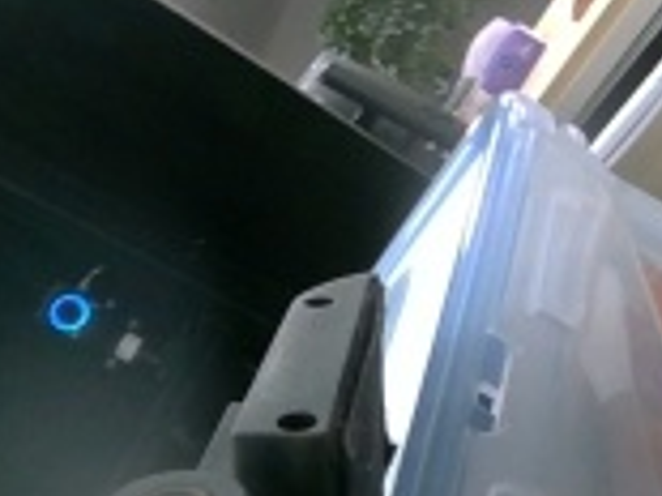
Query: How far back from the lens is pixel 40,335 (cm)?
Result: 153 cm
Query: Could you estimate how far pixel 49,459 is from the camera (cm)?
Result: 146 cm
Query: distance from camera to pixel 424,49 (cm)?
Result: 401 cm
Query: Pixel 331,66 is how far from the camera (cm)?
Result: 205 cm
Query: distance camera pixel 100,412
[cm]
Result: 151 cm
